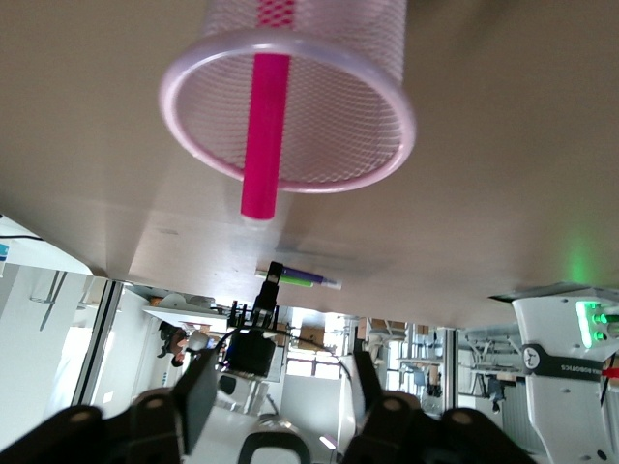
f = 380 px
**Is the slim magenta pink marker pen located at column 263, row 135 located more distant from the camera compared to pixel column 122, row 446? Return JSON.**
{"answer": true}

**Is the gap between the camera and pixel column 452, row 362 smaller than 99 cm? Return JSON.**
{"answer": false}

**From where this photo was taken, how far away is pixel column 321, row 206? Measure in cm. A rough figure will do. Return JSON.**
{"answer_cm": 43}

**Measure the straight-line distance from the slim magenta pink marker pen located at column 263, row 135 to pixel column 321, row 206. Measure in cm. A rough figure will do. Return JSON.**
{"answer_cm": 29}

